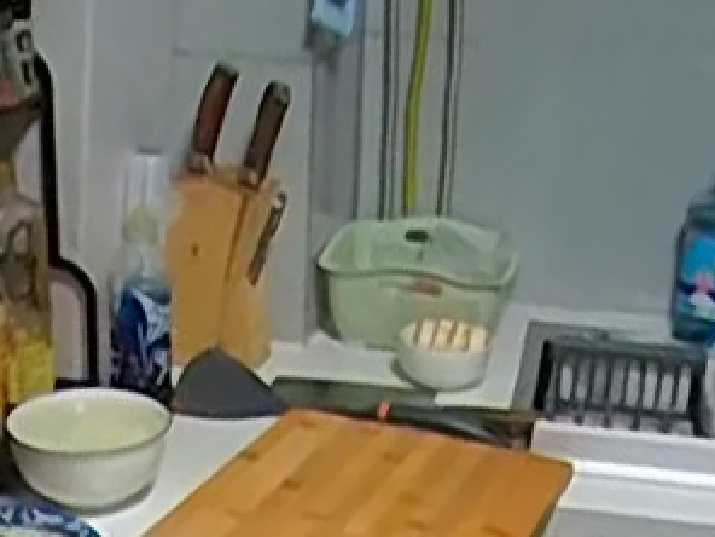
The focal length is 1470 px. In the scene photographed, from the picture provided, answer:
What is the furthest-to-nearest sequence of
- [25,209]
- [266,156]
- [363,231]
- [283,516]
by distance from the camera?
[363,231], [266,156], [25,209], [283,516]

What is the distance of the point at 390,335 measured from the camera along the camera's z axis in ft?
5.35

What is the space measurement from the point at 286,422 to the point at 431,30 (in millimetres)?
519

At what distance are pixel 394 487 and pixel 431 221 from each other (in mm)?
535

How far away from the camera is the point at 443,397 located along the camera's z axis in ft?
5.22

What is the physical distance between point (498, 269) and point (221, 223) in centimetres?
32.6

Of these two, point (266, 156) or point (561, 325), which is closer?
point (266, 156)

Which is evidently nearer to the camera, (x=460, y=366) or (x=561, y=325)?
(x=460, y=366)

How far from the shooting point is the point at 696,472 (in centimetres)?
137.8

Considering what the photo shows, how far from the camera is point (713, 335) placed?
68.40 inches

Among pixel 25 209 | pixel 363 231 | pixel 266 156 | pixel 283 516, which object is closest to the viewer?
pixel 283 516

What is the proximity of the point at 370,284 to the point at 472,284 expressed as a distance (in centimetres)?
11.6

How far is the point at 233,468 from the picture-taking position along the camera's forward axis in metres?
1.35

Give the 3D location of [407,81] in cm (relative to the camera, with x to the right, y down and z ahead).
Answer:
(5.9, -22.2, 175.2)

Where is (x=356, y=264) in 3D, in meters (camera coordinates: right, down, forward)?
(-0.001, -0.004, 1.684)

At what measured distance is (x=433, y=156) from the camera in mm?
1830

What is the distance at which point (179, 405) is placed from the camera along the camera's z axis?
1468mm

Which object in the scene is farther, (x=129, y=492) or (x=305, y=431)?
(x=305, y=431)

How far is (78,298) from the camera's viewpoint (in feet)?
4.81

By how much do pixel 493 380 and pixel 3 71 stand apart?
0.60 metres

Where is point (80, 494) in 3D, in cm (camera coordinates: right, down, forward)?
(-24.6, 20.1, 129.9)

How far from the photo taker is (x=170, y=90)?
5.223ft

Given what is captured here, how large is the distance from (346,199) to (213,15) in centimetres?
31.8
